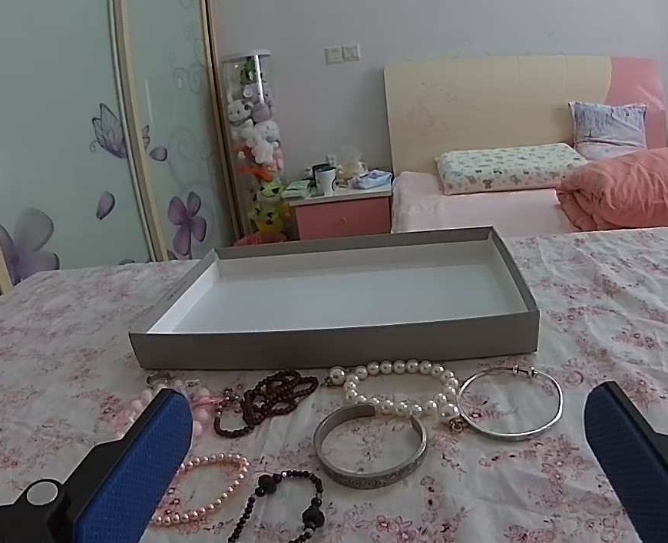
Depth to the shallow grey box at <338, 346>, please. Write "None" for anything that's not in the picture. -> 338 millimeters.
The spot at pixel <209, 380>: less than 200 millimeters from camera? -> No.
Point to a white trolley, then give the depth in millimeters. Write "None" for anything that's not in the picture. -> None
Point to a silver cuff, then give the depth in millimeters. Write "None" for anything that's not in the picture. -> <372, 451>, 262 millimeters
